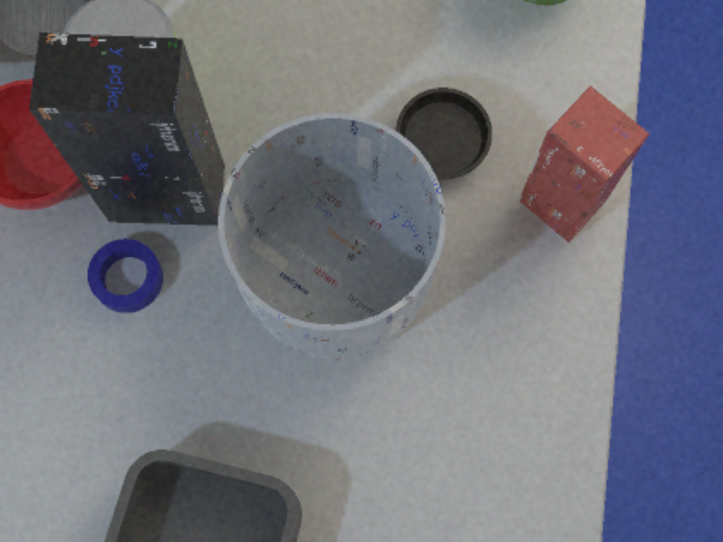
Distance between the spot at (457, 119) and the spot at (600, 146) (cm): 17cm
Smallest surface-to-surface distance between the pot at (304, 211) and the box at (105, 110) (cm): 2cm
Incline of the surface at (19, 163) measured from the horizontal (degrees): 0 degrees
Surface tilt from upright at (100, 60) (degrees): 90 degrees
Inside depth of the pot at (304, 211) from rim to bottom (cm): 12cm
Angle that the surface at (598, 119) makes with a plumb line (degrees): 90 degrees
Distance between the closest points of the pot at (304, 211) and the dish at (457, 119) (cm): 2cm
